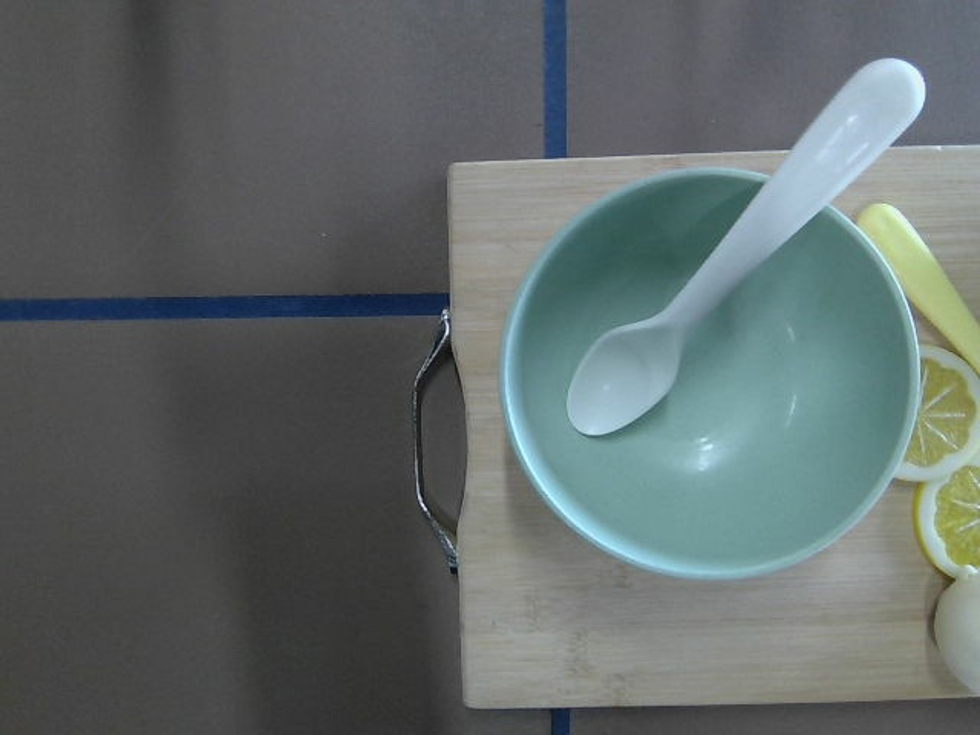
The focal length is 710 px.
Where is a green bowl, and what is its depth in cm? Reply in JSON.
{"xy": [774, 443], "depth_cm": 26.9}
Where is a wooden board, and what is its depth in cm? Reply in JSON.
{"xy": [570, 627], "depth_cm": 30.7}
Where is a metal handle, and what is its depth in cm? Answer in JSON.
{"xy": [444, 527], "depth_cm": 32.0}
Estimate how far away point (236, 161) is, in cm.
32.2
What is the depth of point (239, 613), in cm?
32.6
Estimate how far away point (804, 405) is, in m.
0.265
